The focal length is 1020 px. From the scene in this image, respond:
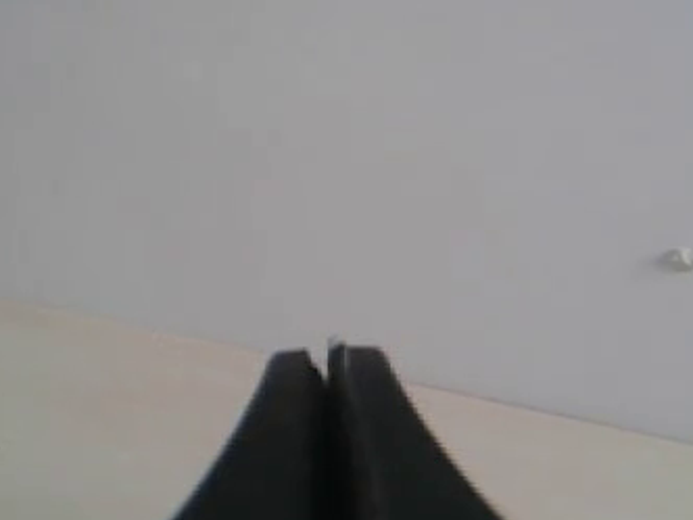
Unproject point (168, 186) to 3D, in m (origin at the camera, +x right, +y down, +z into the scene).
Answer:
(-0.125, -0.051, 0.716)

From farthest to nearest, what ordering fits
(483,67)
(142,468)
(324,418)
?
1. (483,67)
2. (142,468)
3. (324,418)

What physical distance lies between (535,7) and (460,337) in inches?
9.29

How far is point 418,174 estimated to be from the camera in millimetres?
683

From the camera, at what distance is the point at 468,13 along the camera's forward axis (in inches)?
24.91

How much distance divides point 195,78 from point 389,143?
13.8 centimetres

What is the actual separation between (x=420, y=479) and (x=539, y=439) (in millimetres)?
637

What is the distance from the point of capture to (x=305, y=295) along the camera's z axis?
73.4 centimetres

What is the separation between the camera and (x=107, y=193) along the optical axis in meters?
0.73

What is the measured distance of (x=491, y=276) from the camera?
70.6 cm

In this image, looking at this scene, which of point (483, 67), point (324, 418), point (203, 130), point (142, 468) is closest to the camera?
point (324, 418)

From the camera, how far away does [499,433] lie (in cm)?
70.3

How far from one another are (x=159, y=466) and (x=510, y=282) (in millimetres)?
262

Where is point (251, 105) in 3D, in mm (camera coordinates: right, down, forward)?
(-64, -104, 681)

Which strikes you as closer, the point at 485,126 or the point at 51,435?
the point at 51,435

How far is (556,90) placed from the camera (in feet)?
2.12

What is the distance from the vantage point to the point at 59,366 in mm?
696

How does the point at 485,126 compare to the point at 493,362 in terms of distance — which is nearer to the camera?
the point at 485,126

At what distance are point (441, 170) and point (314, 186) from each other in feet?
0.29

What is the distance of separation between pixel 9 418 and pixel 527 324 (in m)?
0.34

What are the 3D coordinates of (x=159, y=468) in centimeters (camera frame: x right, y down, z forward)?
(-10.7, 11.8, 60.2)

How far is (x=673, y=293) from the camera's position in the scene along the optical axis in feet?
2.27

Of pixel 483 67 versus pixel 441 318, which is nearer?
pixel 483 67
